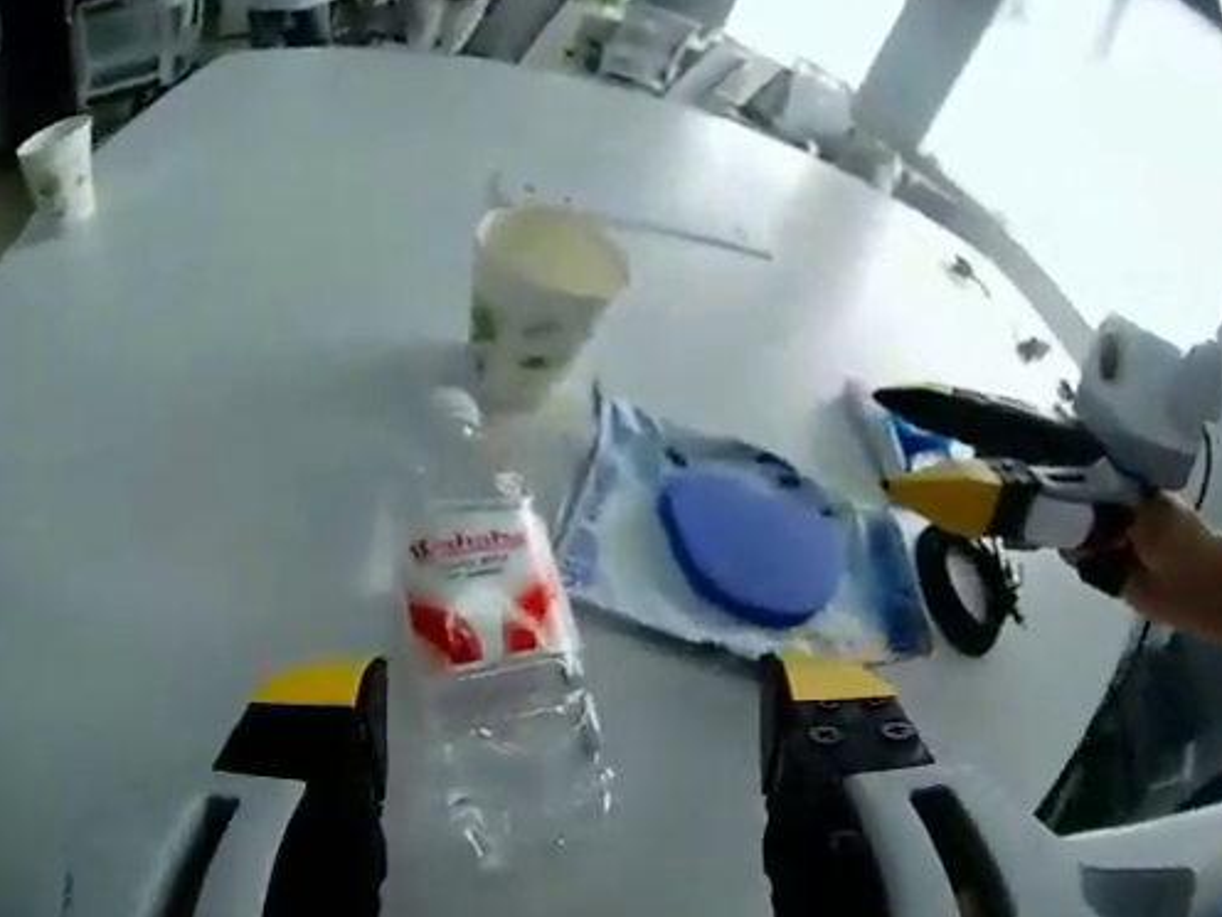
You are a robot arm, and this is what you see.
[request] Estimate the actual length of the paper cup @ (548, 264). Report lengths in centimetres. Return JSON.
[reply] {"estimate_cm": 9.4}
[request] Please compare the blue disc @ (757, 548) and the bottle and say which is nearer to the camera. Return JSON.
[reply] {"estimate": "bottle"}
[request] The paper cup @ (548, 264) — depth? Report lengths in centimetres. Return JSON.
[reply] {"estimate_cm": 24.0}
